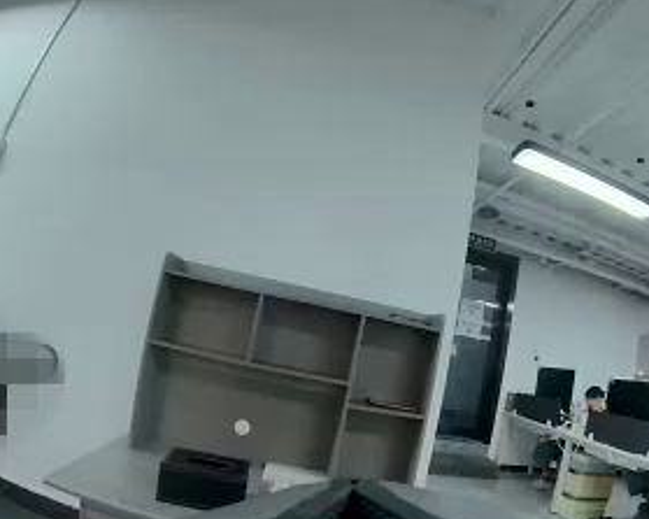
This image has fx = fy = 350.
Q: Do you think point (x=547, y=359) or point (x=119, y=271) is closer to the camera? Answer in a sentence.
A: Weighing point (x=547, y=359) against point (x=119, y=271) for camera distance, the nearer is point (x=119, y=271).
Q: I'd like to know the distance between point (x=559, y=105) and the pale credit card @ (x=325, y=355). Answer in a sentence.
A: I'd need a view that shows the pale credit card, and this one doesn't.
Q: Depth estimate for point (x=298, y=261), please. Answer in a sentence.
A: Relative to the camera, point (x=298, y=261) sits at a depth of 118 centimetres.
Q: Give the pixel coordinates of a desk.
A: (x=131, y=471)
